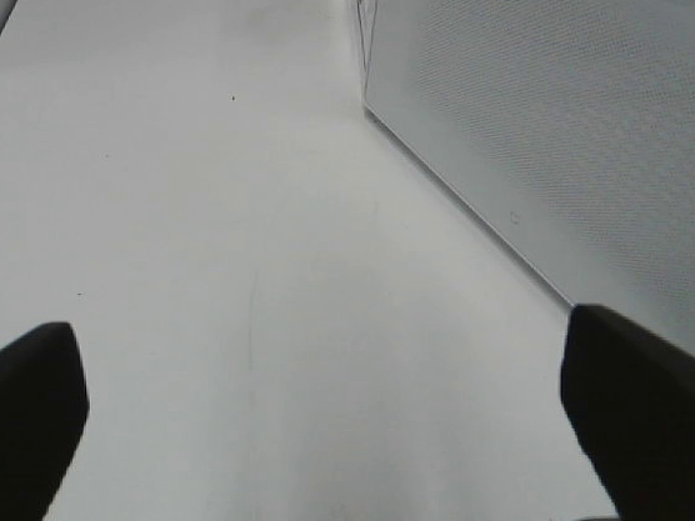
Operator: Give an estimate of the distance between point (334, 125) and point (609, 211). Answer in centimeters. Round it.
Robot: ~27 centimeters
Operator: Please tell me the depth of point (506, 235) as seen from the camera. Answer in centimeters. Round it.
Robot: ~43 centimeters
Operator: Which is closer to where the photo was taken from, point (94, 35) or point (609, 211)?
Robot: point (609, 211)
